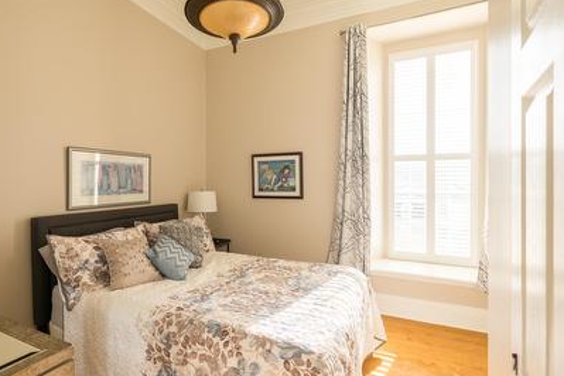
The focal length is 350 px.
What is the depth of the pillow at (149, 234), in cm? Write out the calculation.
Endpoints: (134, 223), (163, 223)
Actual size ~ 24.0 cm
Size in pixels = 163 - 134 = 29 px
Depth = focal length * actual size / size in pixels = 350 * 24.0 / 29 = 289.7 cm
